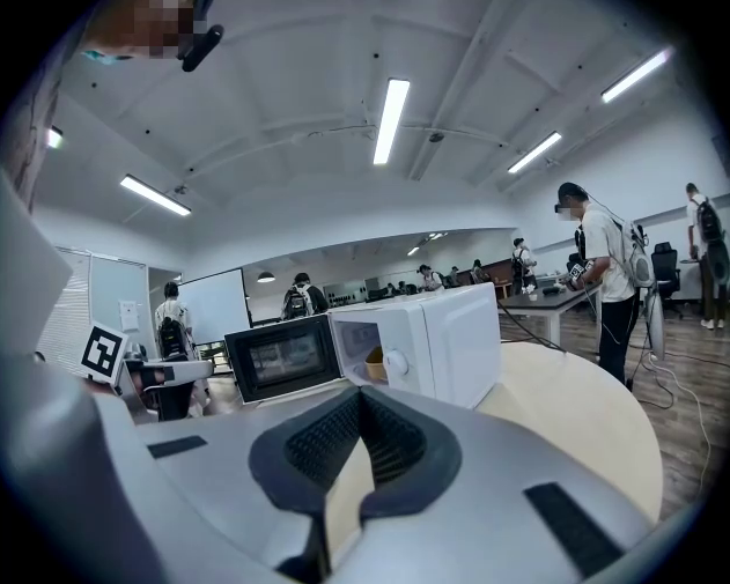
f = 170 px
depth at the spot at pixel 284,215:
3.0 m.
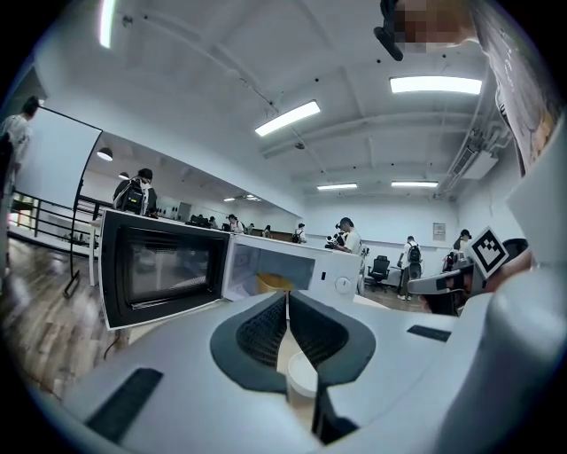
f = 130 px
depth at the spot at pixel 245,125:
2.7 m.
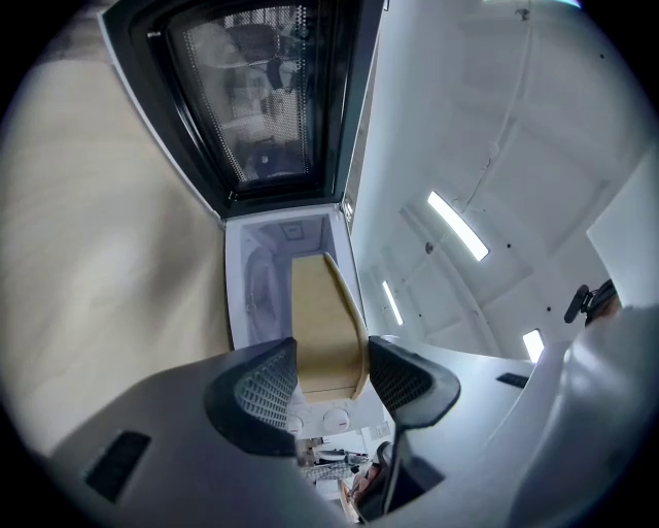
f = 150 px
depth at the spot at pixel 446,256:
2.6 m.
